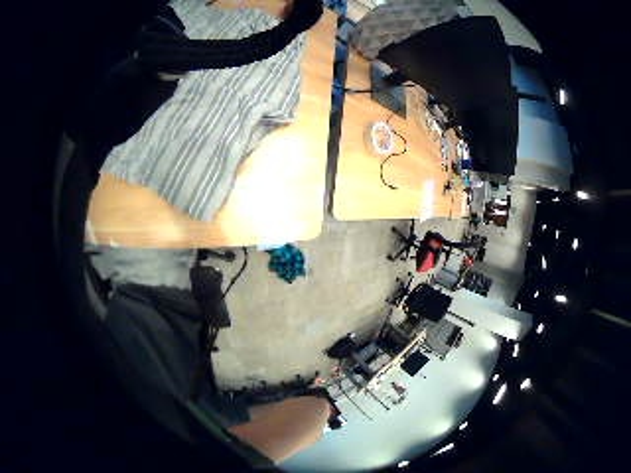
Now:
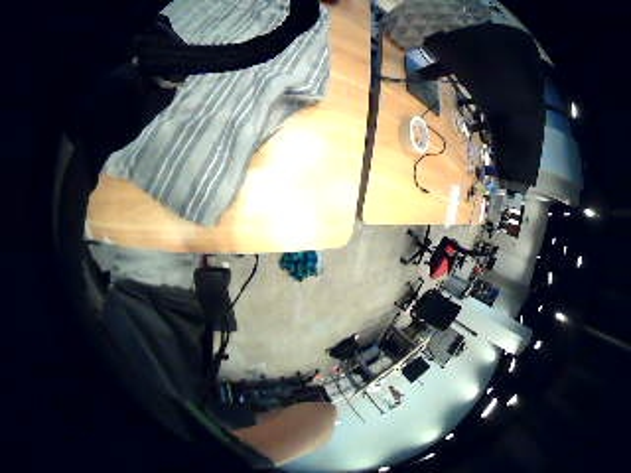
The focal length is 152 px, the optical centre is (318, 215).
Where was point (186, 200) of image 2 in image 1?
[190, 203]
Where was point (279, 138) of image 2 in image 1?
[260, 152]
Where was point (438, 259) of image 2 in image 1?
[424, 253]
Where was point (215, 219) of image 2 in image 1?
[212, 218]
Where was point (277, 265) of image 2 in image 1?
[266, 267]
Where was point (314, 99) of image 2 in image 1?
[286, 122]
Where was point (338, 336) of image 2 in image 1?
[333, 335]
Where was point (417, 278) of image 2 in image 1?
[406, 274]
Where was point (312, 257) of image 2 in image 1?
[299, 258]
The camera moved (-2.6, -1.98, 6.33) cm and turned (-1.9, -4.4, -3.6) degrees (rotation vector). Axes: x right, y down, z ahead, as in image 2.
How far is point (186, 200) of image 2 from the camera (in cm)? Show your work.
Match in image 1: (190, 203)
Lens distortion: too large to triangulate
Estimated depth ≈ 15.0 cm
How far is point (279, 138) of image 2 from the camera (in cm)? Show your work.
Match in image 1: (260, 152)
Lens distortion: too large to triangulate
Estimated depth ≈ 20.5 cm
